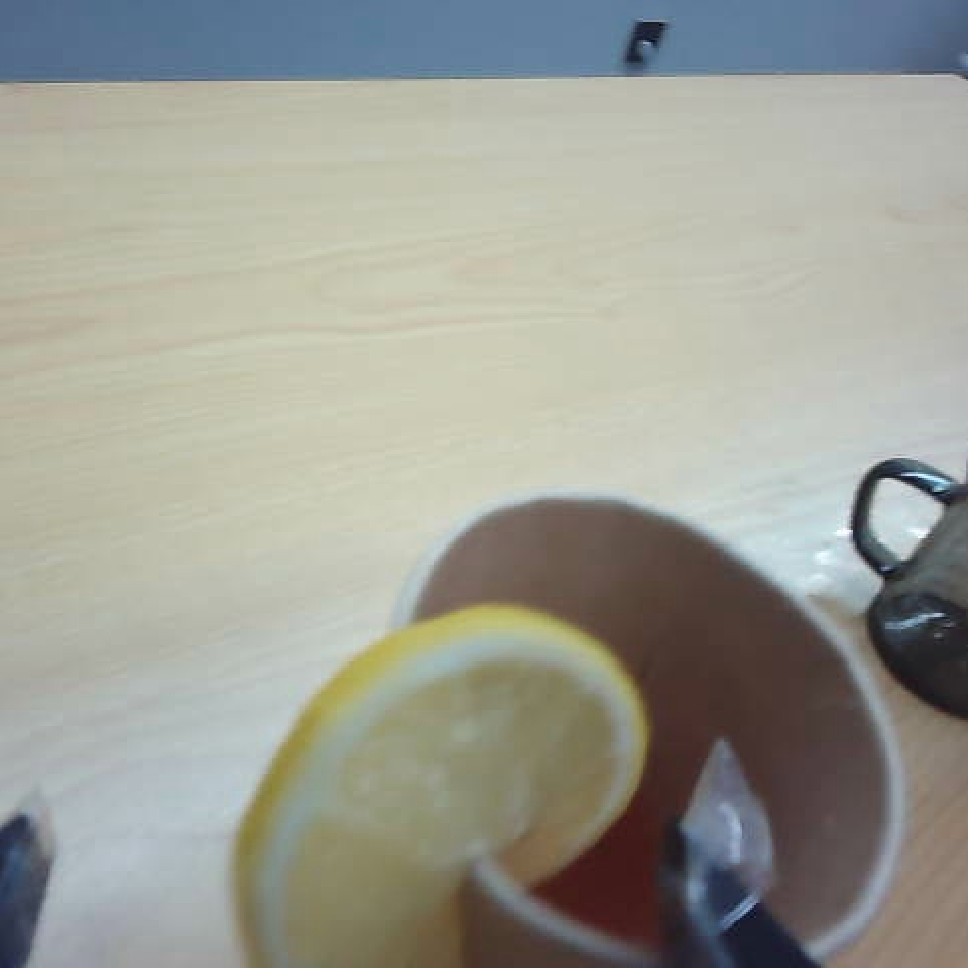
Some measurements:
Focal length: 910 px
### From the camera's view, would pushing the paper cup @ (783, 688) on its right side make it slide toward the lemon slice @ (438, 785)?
yes

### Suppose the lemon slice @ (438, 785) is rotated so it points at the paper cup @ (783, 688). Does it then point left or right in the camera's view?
right

